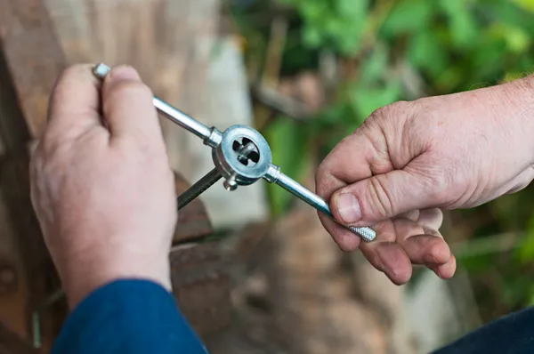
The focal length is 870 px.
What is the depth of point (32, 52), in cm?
69.8
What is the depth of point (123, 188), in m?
0.512
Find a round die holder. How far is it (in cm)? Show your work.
Pixel: (242, 156)
Edges: (234, 189), (247, 126)
Size in pixels = sqrt((247 - 234)**2 + (189 - 126)**2) = 64 px
Actual size ~ 4.3 cm
Distance = focal length * actual size / size in pixels = 870 * 4.3 / 64 = 58.5 cm
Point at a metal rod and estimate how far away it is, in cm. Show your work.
Pixel: (166, 109)
Edges: (94, 67), (209, 135)
Size in pixels = sqrt((209 - 94)**2 + (135 - 67)**2) = 134 px
Actual size ~ 8.8 cm
Distance = focal length * actual size / size in pixels = 870 * 8.8 / 134 = 57.1 cm
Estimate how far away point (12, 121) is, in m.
0.713
